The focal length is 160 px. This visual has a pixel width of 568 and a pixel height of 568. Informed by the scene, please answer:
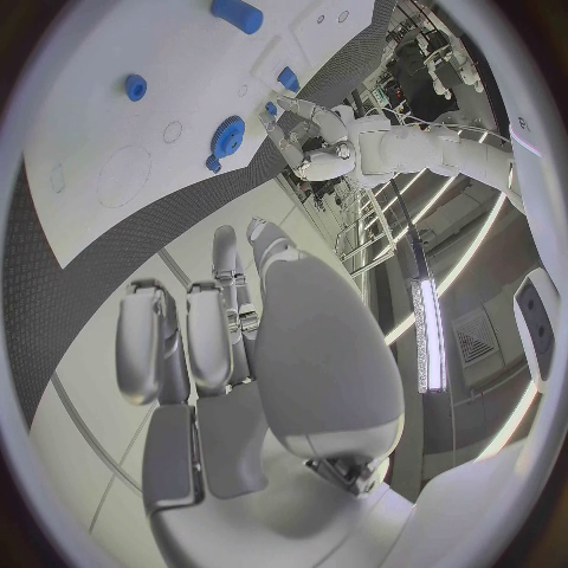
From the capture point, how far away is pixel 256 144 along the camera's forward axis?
11.94 inches

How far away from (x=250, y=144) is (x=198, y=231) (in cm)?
85.2

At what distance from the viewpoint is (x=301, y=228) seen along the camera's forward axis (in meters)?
1.234

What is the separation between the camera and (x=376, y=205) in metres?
1.064

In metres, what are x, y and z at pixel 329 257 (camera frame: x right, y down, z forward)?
(0.433, -0.180, 1.317)

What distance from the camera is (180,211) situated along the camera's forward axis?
10.00 inches

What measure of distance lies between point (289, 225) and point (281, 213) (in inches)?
4.99

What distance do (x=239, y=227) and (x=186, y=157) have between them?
3.180 feet

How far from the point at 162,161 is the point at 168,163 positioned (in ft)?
0.038

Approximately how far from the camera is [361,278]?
2403 mm

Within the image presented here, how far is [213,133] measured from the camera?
0.561ft

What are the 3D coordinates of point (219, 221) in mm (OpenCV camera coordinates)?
(-416, -345, 1034)

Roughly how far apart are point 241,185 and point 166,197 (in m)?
0.296

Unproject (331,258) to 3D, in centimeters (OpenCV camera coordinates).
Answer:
(45.5, -17.3, 132.0)

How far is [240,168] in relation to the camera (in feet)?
1.133

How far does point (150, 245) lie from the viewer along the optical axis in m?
0.235

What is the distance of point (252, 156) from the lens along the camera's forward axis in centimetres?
34.1
